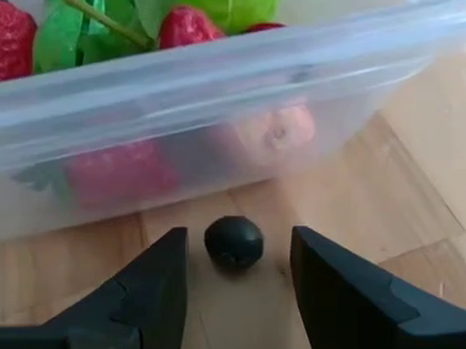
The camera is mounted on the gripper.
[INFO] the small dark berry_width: 16 millimeters
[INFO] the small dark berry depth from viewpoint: 104 millimeters
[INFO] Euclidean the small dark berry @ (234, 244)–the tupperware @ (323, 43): 56 millimeters
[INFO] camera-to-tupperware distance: 67 millimeters
